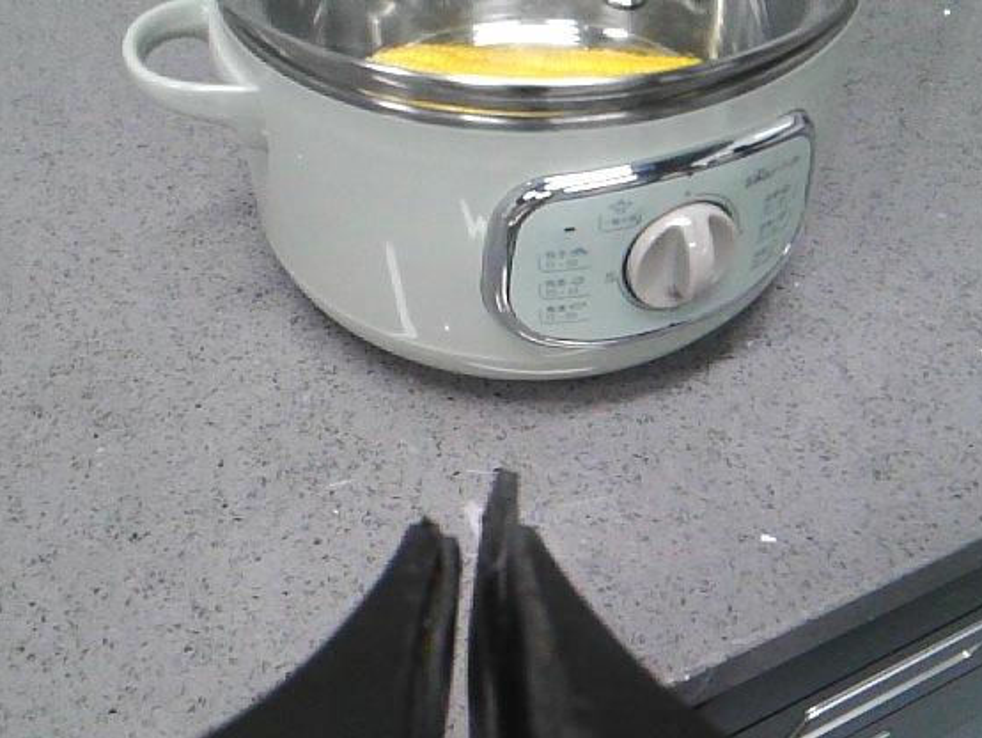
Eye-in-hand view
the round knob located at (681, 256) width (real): 3.9 centimetres
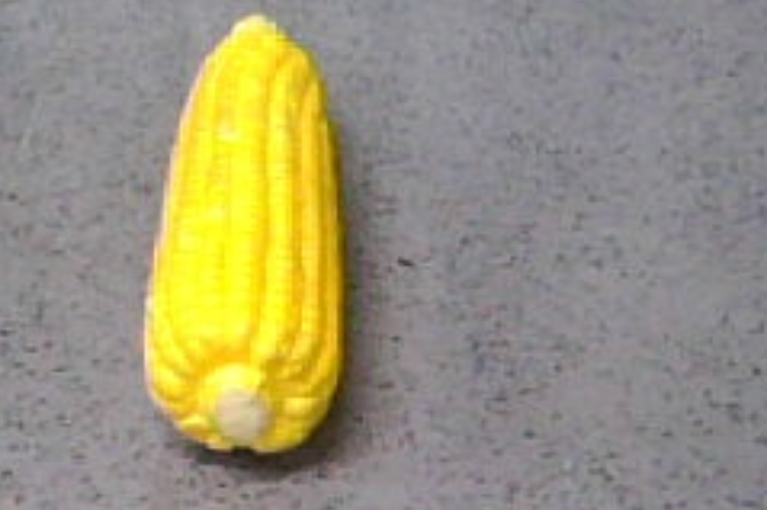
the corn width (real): 4.9 centimetres
